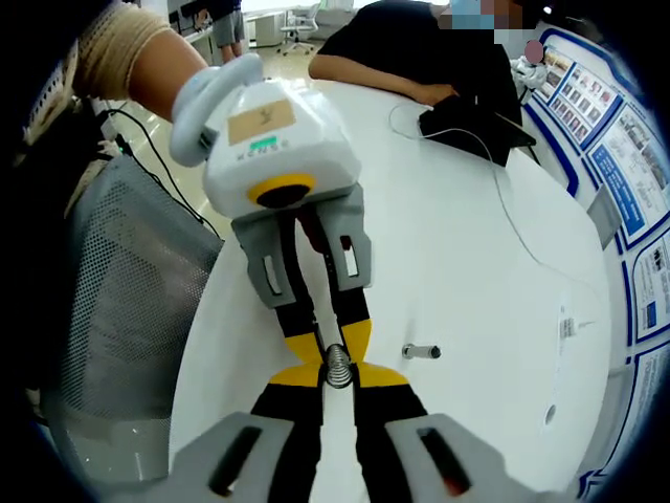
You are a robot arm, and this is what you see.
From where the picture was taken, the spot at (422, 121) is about 35.7 centimetres away.
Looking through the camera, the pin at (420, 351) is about 18.0 centimetres away.
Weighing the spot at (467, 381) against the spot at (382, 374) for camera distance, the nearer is the spot at (382, 374).
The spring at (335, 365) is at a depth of 11.6 centimetres.
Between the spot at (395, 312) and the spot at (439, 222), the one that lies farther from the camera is the spot at (439, 222).
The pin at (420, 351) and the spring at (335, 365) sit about 10.2 centimetres from each other.
